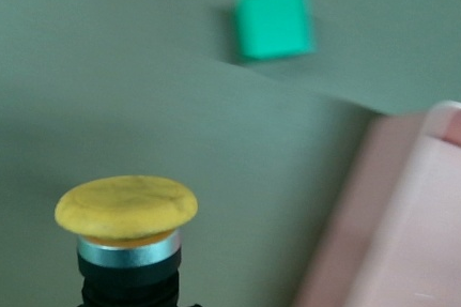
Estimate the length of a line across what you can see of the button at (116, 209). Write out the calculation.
Actual span: about 3.9 cm
Opposite edges: (55, 209), (197, 209)
Span in pixels = 197 - 55 = 142 px
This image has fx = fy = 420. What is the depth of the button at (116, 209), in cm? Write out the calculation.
Distance from the camera = focal length * actual span / span in pixels = 420 * 3.9 / 142 = 11.5 cm
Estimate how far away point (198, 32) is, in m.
0.375
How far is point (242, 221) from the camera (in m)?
0.395
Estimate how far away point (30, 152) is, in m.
0.388
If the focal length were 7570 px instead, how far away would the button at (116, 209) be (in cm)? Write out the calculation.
Distance from the camera = focal length * actual span / span in pixels = 7570 * 3.9 / 142 = 207.9 cm
